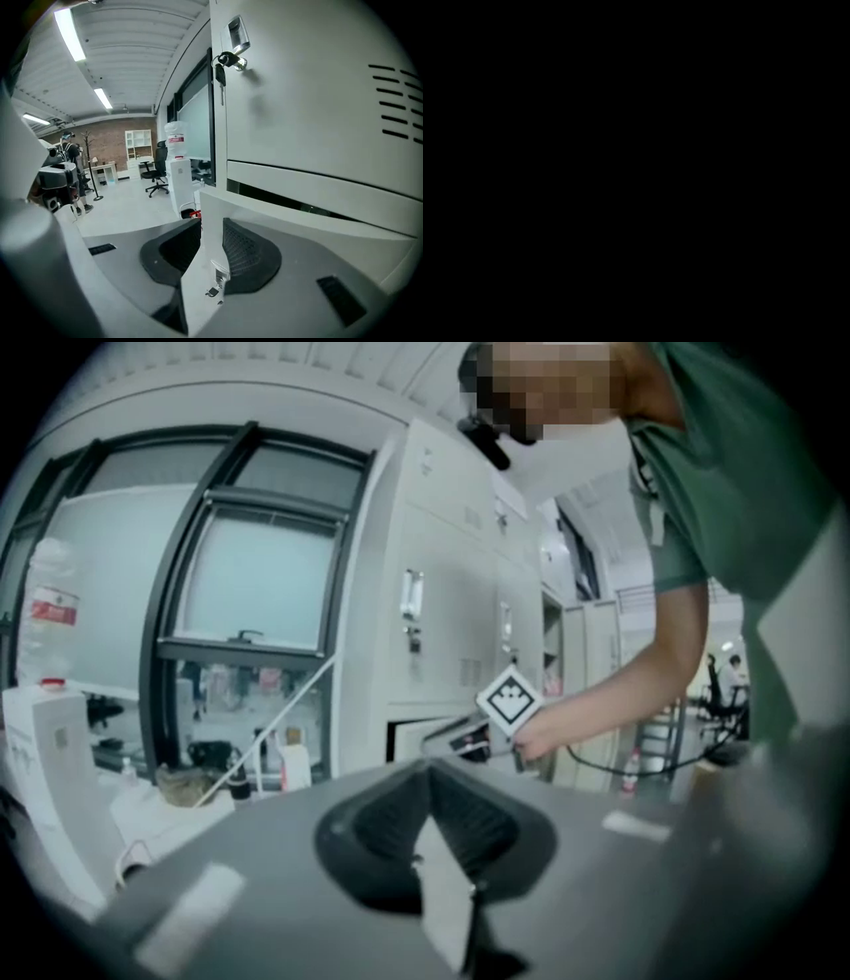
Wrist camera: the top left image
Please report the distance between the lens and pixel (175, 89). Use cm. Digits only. 212.7
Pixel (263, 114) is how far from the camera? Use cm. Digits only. 9.5
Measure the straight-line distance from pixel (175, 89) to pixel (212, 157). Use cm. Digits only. 233.9
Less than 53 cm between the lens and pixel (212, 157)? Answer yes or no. no
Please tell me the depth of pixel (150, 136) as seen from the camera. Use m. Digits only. 3.589
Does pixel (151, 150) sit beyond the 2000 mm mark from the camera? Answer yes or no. yes
